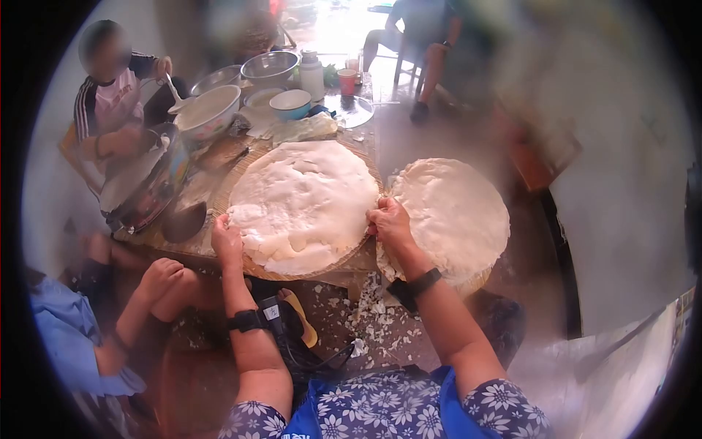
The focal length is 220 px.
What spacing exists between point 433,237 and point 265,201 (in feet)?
1.347

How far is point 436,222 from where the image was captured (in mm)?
553

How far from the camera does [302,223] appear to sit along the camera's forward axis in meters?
0.454

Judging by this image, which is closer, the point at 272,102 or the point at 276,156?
the point at 276,156

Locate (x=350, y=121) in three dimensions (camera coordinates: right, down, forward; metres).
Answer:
(-0.036, -0.313, 0.678)

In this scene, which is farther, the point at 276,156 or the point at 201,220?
the point at 276,156

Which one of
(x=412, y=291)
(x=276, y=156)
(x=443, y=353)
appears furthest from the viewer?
(x=276, y=156)

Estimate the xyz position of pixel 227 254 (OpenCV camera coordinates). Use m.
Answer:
(-0.239, 0.064, 0.344)

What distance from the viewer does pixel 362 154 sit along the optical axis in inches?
23.69

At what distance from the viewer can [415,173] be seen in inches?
24.19

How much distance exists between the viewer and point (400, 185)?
23.39 inches

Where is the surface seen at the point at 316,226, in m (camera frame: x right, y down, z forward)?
(-0.093, 0.017, 0.451)

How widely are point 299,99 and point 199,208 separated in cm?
44.8

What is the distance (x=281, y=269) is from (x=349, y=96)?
27.01 inches

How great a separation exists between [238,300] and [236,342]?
0.252 feet

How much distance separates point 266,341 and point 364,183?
0.384 meters

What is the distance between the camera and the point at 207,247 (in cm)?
44.1

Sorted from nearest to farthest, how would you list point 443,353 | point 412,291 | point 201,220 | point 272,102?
point 443,353 < point 412,291 < point 201,220 < point 272,102

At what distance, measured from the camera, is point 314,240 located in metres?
0.440

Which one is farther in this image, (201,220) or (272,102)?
(272,102)

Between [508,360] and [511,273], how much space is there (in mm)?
740

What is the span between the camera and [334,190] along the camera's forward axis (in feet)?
1.605

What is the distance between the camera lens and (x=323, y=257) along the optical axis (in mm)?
428
